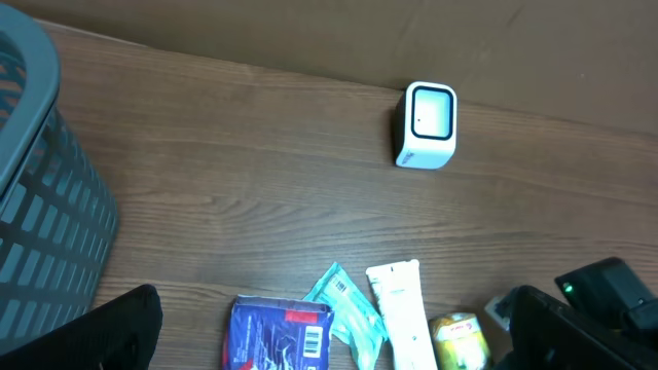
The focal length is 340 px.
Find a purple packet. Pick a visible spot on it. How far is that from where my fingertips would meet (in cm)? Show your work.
Where the fingertips would meet: at (327, 304), depth ≈ 9.5 cm
Purple packet: at (278, 338), depth ≈ 37.8 cm
Forward = object depth − fingertip depth = 37.8 − 9.5 = 28.3 cm
Right of the fingertips ≈ -5.9 cm
Down from the fingertips ≈ 14.0 cm
Total distance = √(forward² + right² + down²) = √(28.3² + (-5.9)² + 14.0²) = 32.1 cm
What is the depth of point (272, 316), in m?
0.39
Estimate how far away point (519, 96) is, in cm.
64.2
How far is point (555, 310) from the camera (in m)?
0.07
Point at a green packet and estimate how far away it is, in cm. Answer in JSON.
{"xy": [360, 329], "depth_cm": 43.3}
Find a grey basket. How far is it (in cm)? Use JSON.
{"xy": [58, 204], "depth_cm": 27.8}
